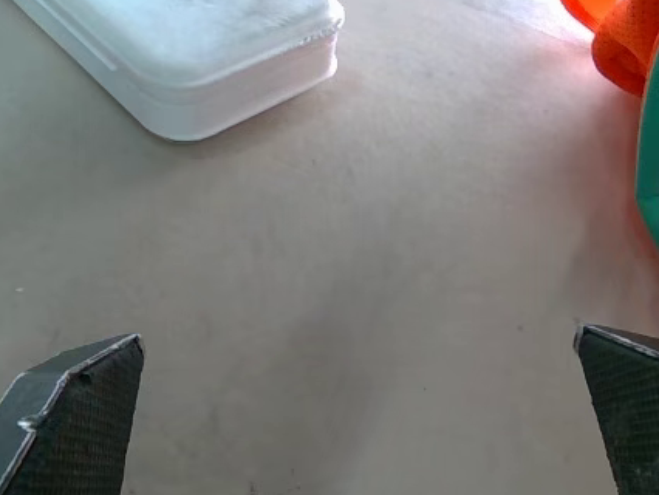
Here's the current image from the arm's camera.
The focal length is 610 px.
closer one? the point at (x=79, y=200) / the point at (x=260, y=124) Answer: point at (x=79, y=200)
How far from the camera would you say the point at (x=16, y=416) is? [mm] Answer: 67
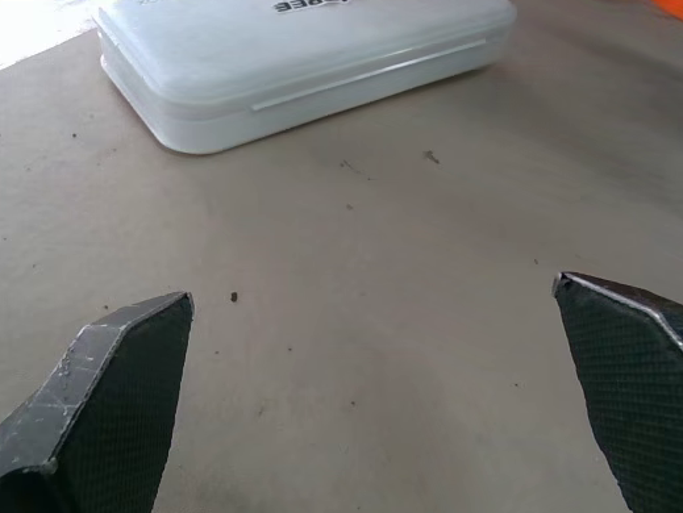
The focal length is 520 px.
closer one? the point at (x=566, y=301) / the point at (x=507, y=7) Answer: point at (x=566, y=301)
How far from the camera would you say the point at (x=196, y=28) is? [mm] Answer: 203
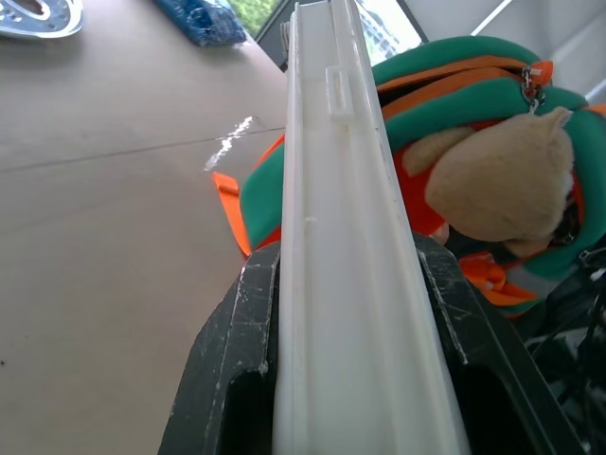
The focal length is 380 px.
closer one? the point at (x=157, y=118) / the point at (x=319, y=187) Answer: point at (x=319, y=187)
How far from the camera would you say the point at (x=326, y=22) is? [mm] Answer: 139
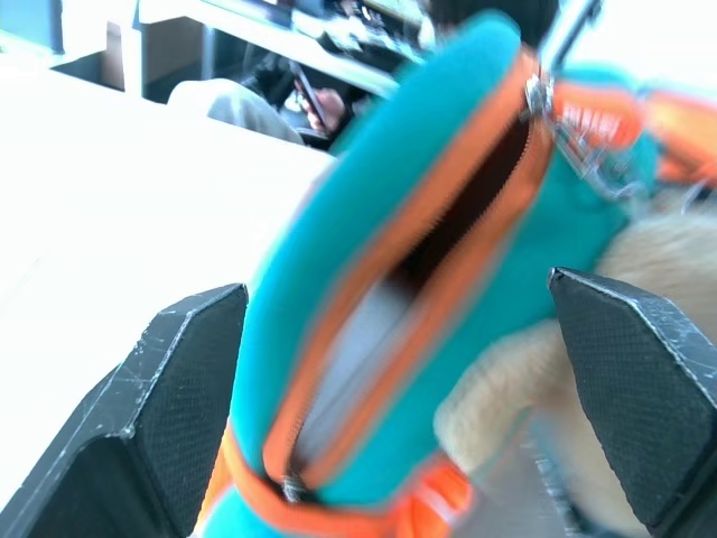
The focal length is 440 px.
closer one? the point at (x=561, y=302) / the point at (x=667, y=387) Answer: point at (x=667, y=387)
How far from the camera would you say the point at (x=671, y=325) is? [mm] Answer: 72
